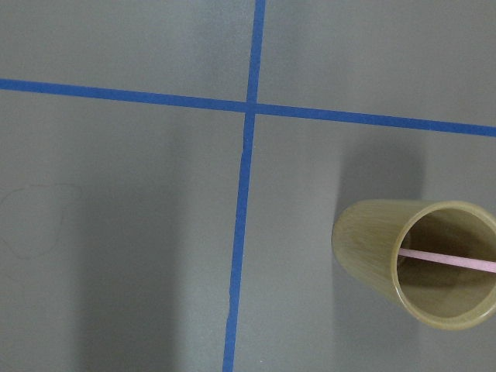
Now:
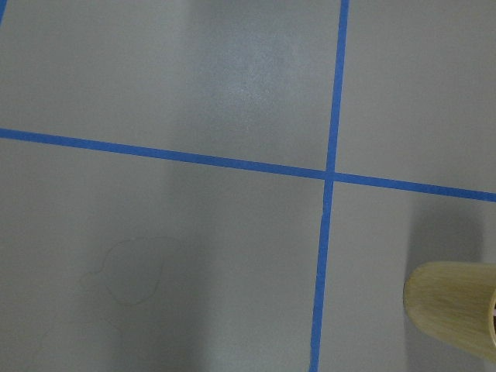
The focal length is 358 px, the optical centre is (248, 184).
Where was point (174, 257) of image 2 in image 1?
[76, 205]
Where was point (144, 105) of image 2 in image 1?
[30, 32]
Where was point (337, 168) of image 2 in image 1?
[259, 99]
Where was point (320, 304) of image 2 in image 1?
[240, 250]
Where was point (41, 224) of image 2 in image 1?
out of view
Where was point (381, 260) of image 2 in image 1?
[308, 201]
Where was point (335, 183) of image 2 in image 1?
[257, 116]
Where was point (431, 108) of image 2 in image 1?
[371, 23]
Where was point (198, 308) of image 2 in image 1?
[106, 259]
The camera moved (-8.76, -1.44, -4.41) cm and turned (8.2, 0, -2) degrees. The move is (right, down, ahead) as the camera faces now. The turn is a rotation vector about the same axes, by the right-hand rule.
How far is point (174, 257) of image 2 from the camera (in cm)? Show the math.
In image 1: (76, 205)
Lens distortion: small
Corrected for the turn = (76, 205) rotated by (-8.2, 0, 2) degrees = (71, 251)
Parallax in x = 71 - 174 = -103 px
Pixels from centre = 71 - 248 = -177 px
Depth = (focal length × move right - pixels from centre × move ahead) / parallax = (358 × (-8.76) - (-177) × (-4.41)) / (-103) = (-3136.08 - 780.57) / (-103) = -3916.65 / (-103) = 38.0 cm
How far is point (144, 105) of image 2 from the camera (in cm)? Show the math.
In image 1: (30, 32)
Lens distortion: small
Corrected for the turn = (30, 32) rotated by (-8.2, 0, 2) degrees = (45, 82)
Parallax in x = 45 - 144 = -99 px
Pixels from centre = 45 - 248 = -203 px
Depth = (focal length × move right - pixels from centre × move ahead) / parallax = (358 × (-8.76) - (-203) × (-4.41)) / (-99) = (-3136.08 - 895.23) / (-99) = -4031.31 / (-99) = 40.7 cm
